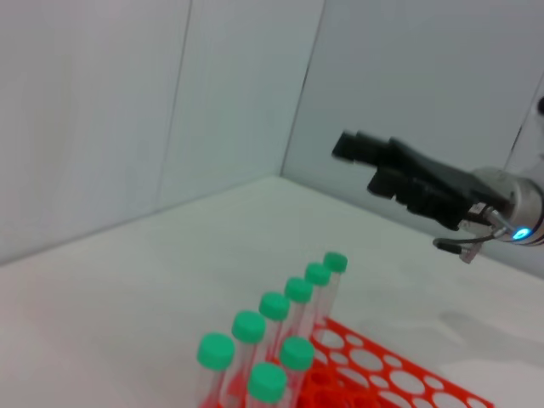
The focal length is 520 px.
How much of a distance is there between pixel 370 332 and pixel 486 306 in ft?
0.753

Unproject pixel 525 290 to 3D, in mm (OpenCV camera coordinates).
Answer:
(398, 129, 802)

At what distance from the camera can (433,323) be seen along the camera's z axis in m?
0.635

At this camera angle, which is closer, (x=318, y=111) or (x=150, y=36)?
(x=150, y=36)

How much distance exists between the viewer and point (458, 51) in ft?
2.832

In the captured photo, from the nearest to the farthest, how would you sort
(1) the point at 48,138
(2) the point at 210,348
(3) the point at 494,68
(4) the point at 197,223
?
(2) the point at 210,348 < (1) the point at 48,138 < (4) the point at 197,223 < (3) the point at 494,68

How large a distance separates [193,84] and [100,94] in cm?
16.2

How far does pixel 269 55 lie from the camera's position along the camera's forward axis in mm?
843

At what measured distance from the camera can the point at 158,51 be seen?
2.028 ft

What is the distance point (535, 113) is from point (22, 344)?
2.595 ft

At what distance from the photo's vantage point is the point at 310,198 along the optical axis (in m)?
0.962

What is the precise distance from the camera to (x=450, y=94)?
881 mm

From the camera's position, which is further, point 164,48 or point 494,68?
point 494,68

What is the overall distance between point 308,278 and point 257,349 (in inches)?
3.87

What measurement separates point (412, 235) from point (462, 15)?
37.1 centimetres

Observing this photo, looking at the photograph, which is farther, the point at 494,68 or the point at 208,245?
the point at 494,68

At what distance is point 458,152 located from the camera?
0.894 meters

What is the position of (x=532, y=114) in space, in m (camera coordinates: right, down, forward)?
(0.425, -0.147, 0.835)

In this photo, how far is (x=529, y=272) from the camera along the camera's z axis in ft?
2.912

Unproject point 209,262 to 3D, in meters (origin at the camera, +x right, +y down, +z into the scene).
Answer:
(-0.069, 0.069, 0.633)

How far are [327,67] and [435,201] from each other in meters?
0.535

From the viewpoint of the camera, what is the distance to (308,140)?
1011 mm

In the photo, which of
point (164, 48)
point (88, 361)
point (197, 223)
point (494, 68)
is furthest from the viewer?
point (494, 68)
